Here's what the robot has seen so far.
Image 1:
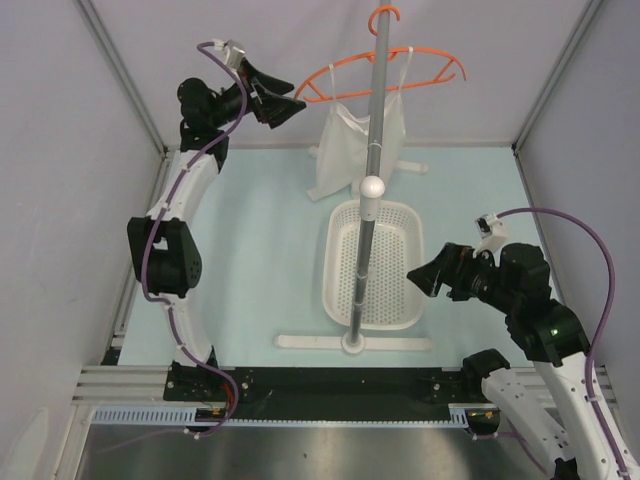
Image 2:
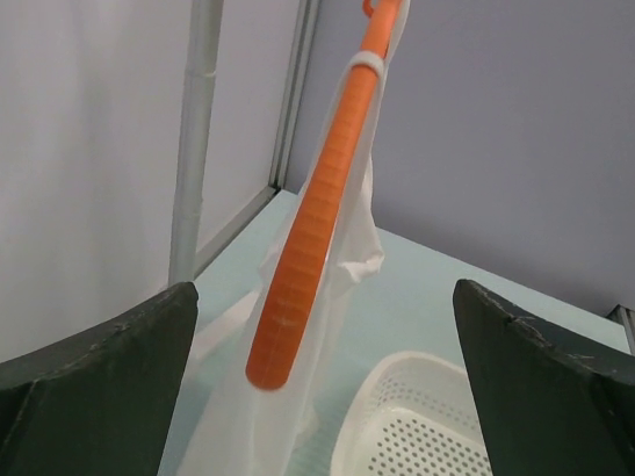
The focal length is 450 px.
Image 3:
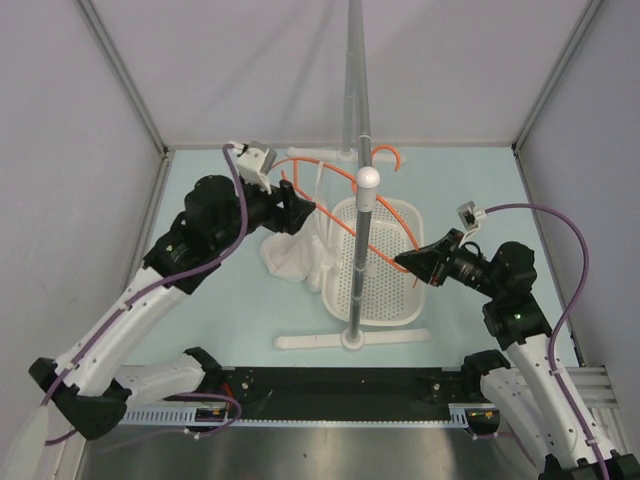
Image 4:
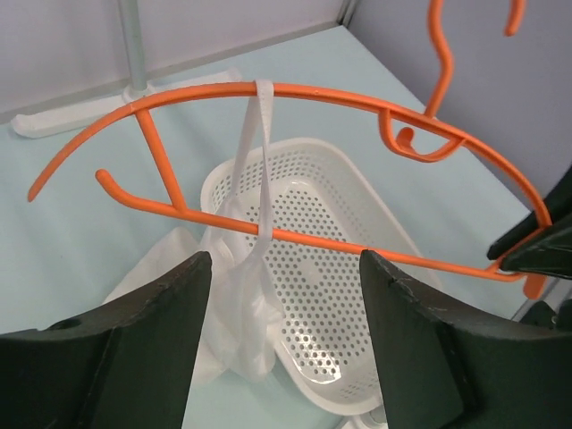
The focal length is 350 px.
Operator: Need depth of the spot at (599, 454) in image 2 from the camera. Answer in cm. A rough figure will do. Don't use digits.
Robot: Seven centimetres.
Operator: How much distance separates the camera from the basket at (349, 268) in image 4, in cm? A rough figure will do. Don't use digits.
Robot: Fifty-four centimetres.
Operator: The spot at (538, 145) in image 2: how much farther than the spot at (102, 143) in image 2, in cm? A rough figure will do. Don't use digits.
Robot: Thirty-three centimetres.
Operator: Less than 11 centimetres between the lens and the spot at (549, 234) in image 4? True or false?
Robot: False.
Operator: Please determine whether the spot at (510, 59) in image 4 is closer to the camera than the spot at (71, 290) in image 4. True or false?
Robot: False.
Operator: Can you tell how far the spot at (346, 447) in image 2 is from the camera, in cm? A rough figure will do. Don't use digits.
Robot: Forty-five centimetres.
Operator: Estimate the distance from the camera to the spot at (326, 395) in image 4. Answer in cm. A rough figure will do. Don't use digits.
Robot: Forty-two centimetres.
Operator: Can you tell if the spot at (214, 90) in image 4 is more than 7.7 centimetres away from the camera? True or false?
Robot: True.
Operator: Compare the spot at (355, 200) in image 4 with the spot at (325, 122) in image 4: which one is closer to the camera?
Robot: The spot at (355, 200) in image 4.
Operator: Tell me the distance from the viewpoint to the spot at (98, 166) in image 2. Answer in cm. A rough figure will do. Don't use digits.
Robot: Forty-four centimetres.
